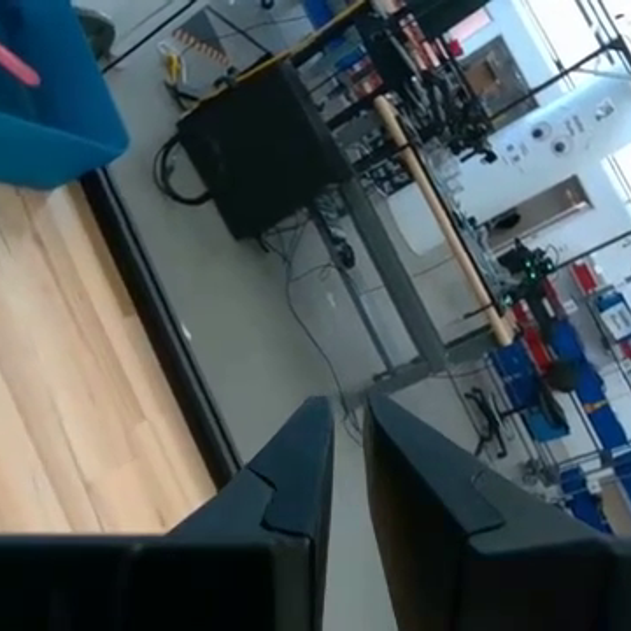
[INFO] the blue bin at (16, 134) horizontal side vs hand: left
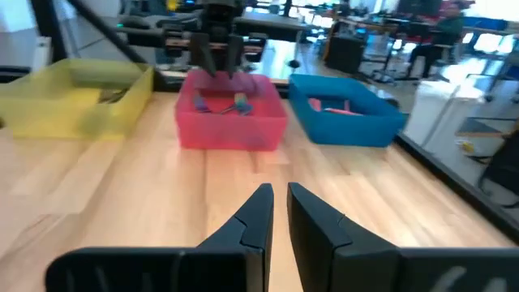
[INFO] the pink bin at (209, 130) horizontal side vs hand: left
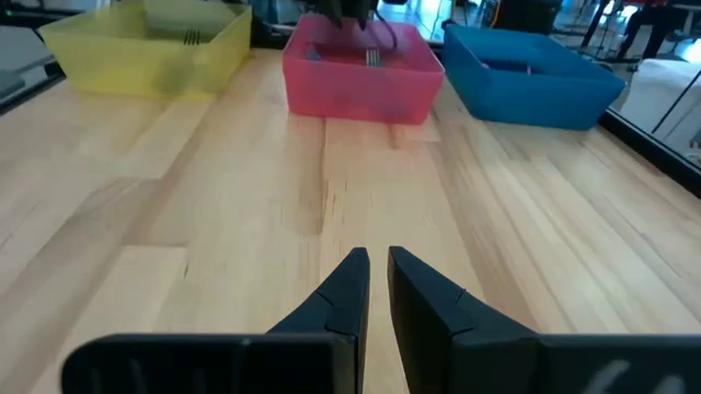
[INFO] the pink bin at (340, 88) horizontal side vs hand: left
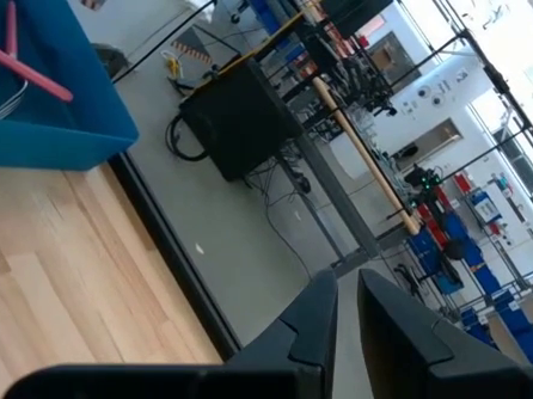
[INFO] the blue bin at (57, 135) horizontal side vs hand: left
